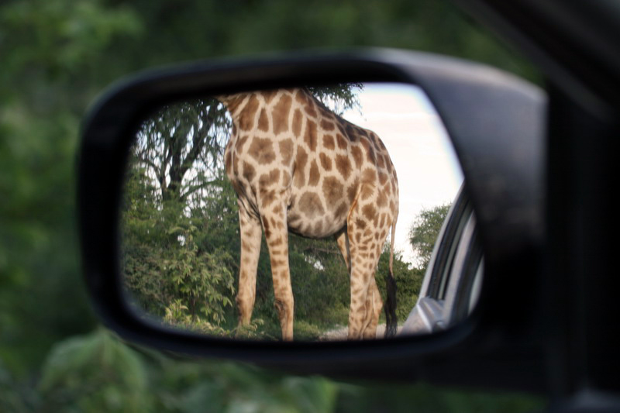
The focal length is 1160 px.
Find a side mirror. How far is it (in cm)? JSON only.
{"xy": [322, 208], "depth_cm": 61.0}
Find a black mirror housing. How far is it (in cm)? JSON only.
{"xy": [492, 192], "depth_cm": 53.5}
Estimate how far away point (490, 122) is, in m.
0.538
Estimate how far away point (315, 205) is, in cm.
61.5
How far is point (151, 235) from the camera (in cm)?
69.5
